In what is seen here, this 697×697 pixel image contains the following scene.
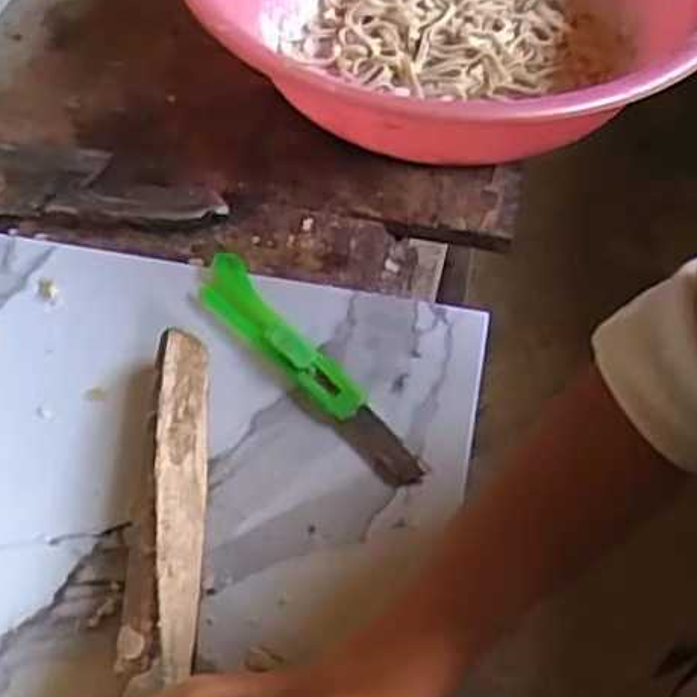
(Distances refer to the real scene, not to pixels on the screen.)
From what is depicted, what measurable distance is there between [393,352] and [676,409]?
193mm

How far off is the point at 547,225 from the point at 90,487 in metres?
1.23

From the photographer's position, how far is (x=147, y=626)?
40.9 centimetres

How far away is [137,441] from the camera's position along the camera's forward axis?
0.51m

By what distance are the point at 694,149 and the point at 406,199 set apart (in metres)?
1.29

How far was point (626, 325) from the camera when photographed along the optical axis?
395mm

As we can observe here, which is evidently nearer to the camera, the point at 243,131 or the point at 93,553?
the point at 93,553

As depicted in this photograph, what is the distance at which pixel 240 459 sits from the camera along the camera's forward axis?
49.3cm

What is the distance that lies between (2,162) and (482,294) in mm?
1002

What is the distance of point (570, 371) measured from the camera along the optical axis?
1.58m

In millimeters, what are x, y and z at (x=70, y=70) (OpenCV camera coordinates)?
(-227, -227, 689)

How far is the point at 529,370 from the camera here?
5.082 feet

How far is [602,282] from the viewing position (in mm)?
1744

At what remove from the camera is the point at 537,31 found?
68.7 cm

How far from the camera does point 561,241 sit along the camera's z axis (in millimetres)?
1609

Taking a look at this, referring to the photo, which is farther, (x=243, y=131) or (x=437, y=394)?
(x=243, y=131)

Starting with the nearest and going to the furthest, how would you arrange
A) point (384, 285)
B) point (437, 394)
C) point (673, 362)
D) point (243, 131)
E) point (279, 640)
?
point (673, 362), point (279, 640), point (437, 394), point (384, 285), point (243, 131)

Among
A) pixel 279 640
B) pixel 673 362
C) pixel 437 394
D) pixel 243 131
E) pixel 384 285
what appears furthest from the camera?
pixel 243 131

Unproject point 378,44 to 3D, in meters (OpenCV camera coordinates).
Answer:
(0.024, -0.242, 0.674)

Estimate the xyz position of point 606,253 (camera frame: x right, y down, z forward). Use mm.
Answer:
(509, -188, 1710)

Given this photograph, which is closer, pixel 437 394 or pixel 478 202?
pixel 437 394

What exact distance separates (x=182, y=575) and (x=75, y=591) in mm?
66

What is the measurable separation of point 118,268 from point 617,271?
136.8cm
